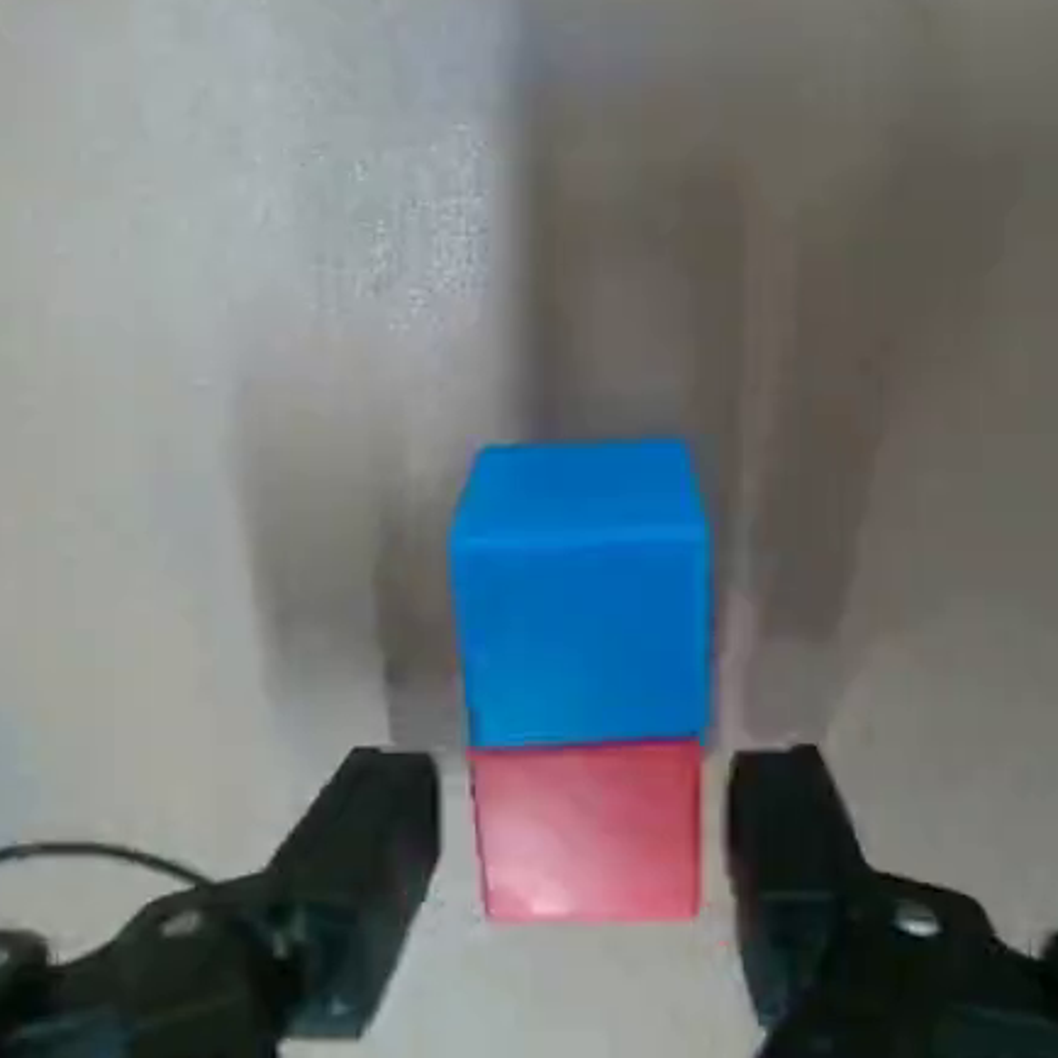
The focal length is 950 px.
- Estimate depth: the blue magnetic block @ 581,591. Round it. Reply in plain English.
- Somewhere near 5 in.
- how wide is the red magnetic block @ 586,827, more than 1.8 in?
- no
- How far from the camera would you say the red magnetic block @ 586,827 is? Round it. Reply in plain English.
- Roughly 5 in.
